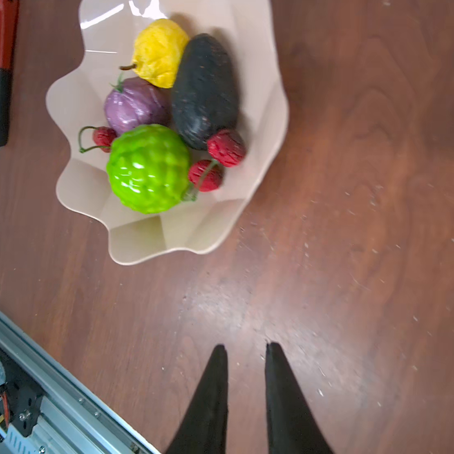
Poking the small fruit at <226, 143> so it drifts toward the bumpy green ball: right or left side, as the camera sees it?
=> right
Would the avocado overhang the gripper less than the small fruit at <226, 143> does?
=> no
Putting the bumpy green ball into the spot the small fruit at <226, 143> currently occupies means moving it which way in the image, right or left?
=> right
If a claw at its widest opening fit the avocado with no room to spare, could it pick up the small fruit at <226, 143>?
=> yes
